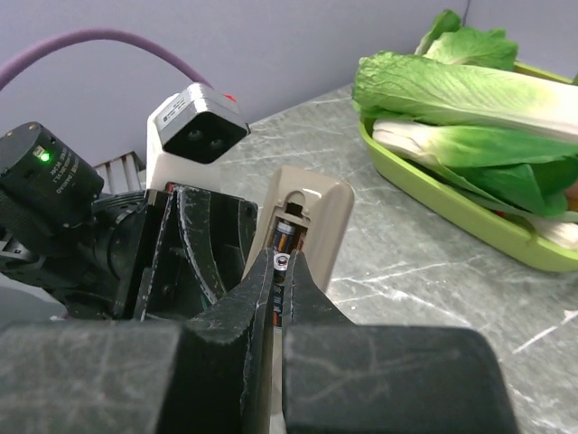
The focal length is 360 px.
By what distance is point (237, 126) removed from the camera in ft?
0.705

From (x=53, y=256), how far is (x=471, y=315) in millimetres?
420

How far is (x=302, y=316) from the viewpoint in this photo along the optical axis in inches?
3.15

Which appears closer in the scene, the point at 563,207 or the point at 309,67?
the point at 563,207

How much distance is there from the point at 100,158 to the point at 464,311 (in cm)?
61.2

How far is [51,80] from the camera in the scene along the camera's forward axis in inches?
19.57

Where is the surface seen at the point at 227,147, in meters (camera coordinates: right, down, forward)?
(-0.044, -0.043, 0.228)

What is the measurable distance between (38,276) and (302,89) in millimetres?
548

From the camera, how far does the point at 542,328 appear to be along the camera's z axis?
0.396 m

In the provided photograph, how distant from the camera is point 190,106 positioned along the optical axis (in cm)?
19.8

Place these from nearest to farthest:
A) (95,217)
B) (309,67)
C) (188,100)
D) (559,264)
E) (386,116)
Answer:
(188,100)
(95,217)
(559,264)
(386,116)
(309,67)

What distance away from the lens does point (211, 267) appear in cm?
19.9

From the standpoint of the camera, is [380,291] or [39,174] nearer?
[39,174]

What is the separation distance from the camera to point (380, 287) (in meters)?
0.445

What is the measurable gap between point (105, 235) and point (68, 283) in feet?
0.293

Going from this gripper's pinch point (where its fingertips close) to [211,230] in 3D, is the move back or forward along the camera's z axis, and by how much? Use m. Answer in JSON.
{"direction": "forward", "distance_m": 0.076}

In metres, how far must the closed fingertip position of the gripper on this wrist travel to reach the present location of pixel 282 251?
0.037

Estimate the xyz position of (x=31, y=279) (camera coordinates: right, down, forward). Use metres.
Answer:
(-0.214, 0.052, 0.285)

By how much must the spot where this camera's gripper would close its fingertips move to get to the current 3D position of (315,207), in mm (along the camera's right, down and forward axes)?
(15, -22, 27)

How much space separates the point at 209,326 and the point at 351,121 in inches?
23.29

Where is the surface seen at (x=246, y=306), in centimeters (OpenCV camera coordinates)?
(-1.2, 2.2, 8.7)

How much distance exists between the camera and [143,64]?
533mm

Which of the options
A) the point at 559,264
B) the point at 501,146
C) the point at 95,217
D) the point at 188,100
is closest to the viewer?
the point at 188,100

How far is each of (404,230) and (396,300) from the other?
10.3cm

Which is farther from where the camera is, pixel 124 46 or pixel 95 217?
pixel 124 46

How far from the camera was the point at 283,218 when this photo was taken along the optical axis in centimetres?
18.8

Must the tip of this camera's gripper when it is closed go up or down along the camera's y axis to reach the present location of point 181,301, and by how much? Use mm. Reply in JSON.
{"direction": "down", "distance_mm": 30}
